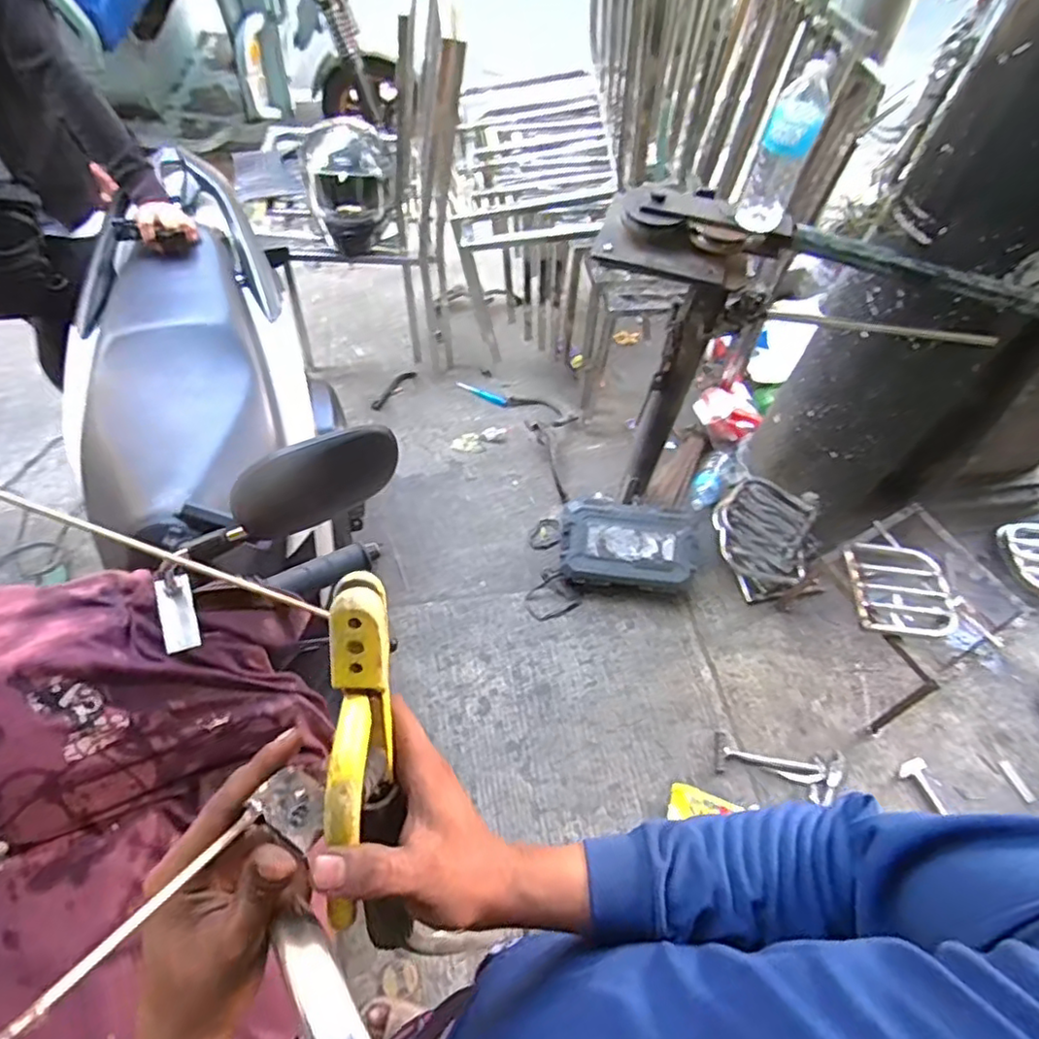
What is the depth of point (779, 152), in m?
1.018
